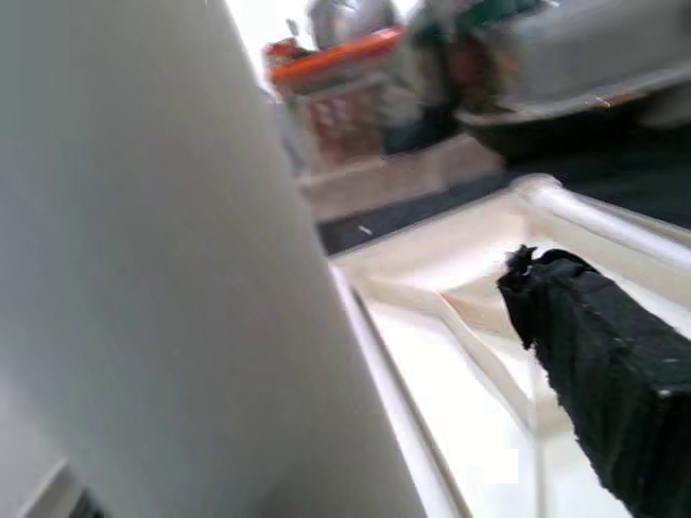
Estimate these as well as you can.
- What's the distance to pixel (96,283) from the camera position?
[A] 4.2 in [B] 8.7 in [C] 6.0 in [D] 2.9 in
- [D] 2.9 in
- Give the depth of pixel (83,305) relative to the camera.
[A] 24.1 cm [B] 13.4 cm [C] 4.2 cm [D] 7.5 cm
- [D] 7.5 cm
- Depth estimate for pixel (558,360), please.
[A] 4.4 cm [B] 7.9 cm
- [B] 7.9 cm
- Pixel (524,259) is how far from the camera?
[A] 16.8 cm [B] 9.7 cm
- [B] 9.7 cm
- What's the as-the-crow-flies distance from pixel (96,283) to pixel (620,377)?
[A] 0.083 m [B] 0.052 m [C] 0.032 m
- [A] 0.083 m
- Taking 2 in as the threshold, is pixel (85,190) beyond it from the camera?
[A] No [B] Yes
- [B] Yes
